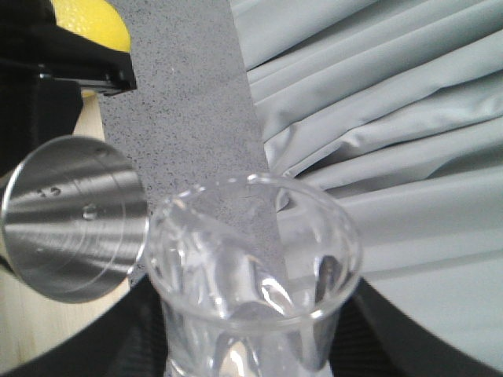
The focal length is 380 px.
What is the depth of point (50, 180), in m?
0.113
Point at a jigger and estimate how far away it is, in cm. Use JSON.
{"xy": [74, 215], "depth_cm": 12.2}
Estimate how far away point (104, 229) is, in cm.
12.5
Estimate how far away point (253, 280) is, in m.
0.127
